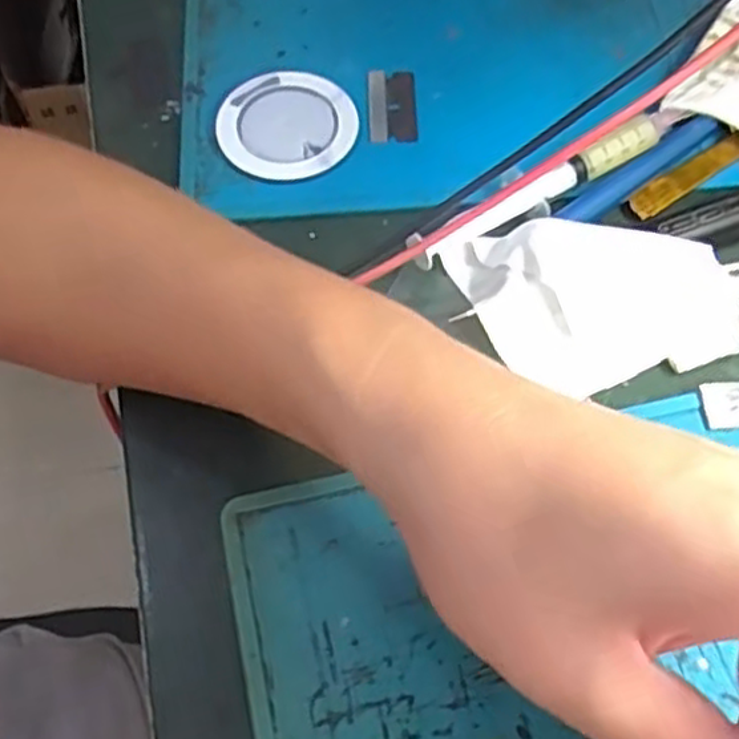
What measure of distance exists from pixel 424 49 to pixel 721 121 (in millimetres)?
123

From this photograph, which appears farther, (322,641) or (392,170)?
(392,170)

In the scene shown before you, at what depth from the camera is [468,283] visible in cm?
31.7

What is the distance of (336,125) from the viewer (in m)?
0.344

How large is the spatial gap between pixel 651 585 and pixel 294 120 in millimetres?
243

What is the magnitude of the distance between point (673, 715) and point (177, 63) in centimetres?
30.5

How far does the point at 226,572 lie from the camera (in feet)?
0.864

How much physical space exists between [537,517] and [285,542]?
113 mm

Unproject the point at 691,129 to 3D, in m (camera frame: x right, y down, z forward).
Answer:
(0.124, -0.093, 0.334)

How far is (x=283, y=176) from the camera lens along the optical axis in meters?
0.337

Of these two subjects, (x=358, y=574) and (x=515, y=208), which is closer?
(x=358, y=574)

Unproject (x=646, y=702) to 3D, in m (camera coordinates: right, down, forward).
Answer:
(0.056, 0.067, 0.177)

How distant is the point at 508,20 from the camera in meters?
0.381

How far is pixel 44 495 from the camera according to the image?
1062 mm

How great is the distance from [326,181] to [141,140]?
82 mm

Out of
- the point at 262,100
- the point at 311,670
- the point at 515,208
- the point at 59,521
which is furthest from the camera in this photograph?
the point at 59,521

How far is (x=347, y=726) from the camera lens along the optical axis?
245 millimetres

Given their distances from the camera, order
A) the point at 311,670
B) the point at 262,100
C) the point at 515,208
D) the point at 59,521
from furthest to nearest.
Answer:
the point at 59,521, the point at 262,100, the point at 515,208, the point at 311,670

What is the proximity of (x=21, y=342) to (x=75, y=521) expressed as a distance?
0.851 m

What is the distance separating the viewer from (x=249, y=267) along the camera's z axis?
225 mm

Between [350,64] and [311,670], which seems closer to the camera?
[311,670]

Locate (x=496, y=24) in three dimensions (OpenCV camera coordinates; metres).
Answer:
(0.056, -0.153, 0.380)

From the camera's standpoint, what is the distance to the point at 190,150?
34.7 centimetres
